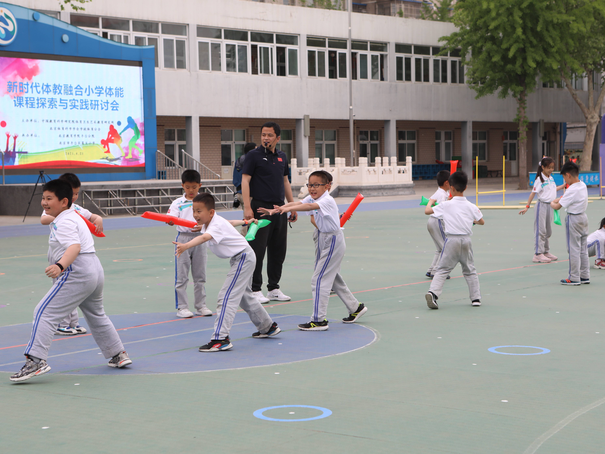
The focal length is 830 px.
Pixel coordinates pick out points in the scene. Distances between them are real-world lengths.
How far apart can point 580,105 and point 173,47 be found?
2281 cm

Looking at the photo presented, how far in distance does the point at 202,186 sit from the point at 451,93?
25.3 metres

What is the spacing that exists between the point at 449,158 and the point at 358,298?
4618 cm

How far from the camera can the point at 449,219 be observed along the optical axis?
375 inches

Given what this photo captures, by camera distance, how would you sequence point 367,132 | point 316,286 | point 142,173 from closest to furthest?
point 316,286 → point 142,173 → point 367,132

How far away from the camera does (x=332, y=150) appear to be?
48.8m

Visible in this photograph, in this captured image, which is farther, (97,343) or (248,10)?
(248,10)

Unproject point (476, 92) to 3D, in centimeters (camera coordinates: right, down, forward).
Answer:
(1044, -803, 4946)

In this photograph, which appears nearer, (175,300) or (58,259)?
(58,259)

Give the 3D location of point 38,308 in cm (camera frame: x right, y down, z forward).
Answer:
(-201, 62, 629)

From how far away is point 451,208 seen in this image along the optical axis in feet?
31.1

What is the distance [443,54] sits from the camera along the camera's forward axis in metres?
46.8

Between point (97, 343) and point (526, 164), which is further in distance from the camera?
point (526, 164)

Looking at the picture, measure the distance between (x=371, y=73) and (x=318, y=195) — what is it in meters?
38.9

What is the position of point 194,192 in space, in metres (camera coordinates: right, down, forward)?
(-1.16, -0.37, 8.85)

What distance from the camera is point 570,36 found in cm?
4048

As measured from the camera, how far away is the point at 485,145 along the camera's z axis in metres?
56.8

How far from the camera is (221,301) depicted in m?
7.21

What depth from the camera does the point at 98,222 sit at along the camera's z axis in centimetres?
770

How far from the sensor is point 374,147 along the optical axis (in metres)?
50.4

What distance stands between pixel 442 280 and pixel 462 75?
144 ft

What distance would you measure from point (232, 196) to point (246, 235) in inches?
912

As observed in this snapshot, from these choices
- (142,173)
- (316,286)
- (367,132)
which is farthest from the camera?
(367,132)
